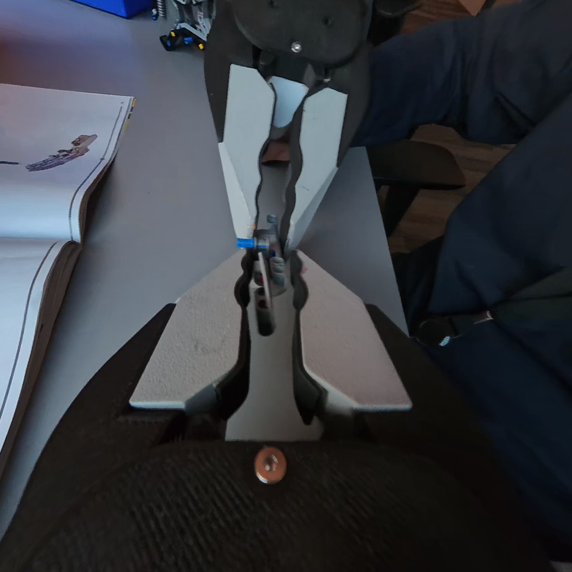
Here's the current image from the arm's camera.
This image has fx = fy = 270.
How far into the scene is pixel (471, 159), counting from the camera? Reply in plain English.

The depth of pixel (471, 159) is 1746 mm.

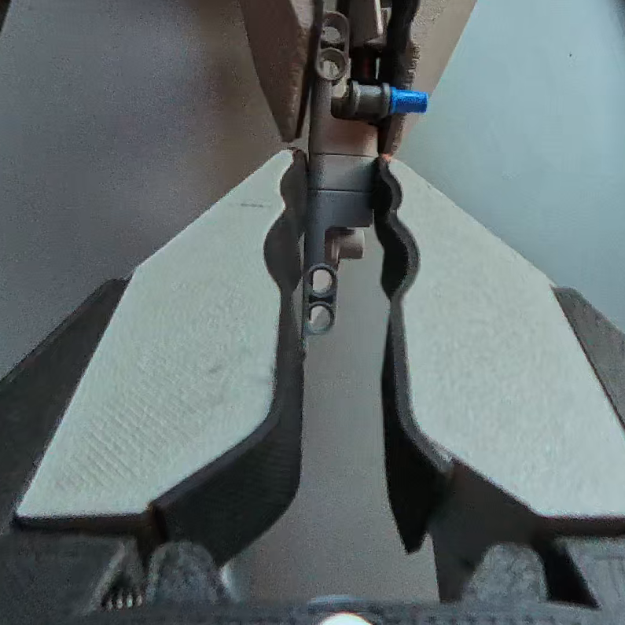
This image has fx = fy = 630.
How far into the scene is pixel (211, 1), counting from the camera? Reply in plain English.

The depth of pixel (211, 1) is 205 mm.

